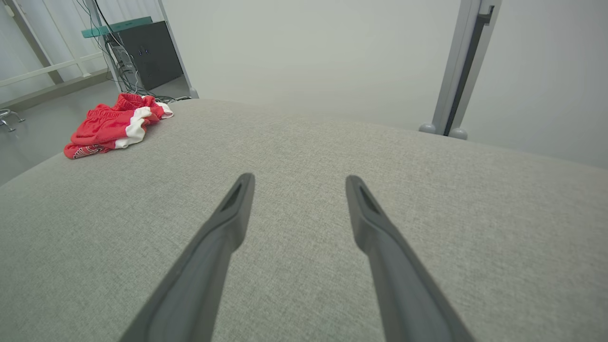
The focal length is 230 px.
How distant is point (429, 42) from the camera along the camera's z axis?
1.624 ft

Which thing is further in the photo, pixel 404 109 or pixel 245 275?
pixel 404 109

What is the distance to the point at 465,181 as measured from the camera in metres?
0.240

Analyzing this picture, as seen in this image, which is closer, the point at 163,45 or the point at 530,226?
the point at 530,226

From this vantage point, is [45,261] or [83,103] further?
[83,103]

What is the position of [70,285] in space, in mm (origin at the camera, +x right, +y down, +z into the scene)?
(-203, 103, 191)

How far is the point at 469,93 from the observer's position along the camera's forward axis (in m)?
0.509

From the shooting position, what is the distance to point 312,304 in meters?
0.158

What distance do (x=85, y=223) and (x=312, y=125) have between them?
32.0 cm

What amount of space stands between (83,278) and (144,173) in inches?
5.62

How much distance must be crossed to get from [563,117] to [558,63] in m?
0.110

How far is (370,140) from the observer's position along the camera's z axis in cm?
33.1

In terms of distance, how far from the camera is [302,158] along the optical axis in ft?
0.970

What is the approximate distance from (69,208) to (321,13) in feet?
2.069

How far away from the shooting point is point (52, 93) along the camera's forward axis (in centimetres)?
196.6

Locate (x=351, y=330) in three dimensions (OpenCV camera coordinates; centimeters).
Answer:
(3.0, 10.3, 14.4)

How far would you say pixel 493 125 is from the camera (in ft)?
1.687

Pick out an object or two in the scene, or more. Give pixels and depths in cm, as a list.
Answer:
- garment (114, 126): 37.4 cm
